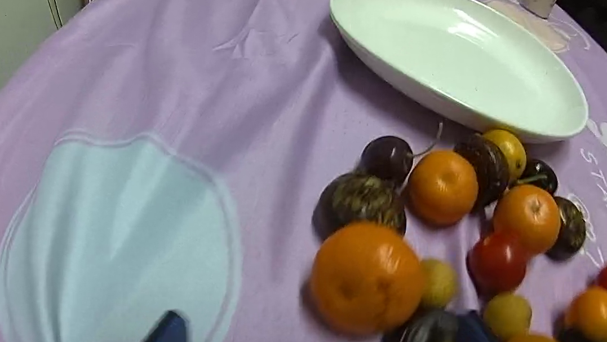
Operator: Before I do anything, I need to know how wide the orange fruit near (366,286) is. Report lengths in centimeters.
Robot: 4.3 cm
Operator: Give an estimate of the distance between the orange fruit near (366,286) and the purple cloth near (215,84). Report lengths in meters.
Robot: 0.177 m
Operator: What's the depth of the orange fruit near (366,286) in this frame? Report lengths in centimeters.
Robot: 12.0 cm
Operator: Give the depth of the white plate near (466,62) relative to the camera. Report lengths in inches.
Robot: 11.2 in
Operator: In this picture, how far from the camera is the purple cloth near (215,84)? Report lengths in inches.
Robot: 8.7 in
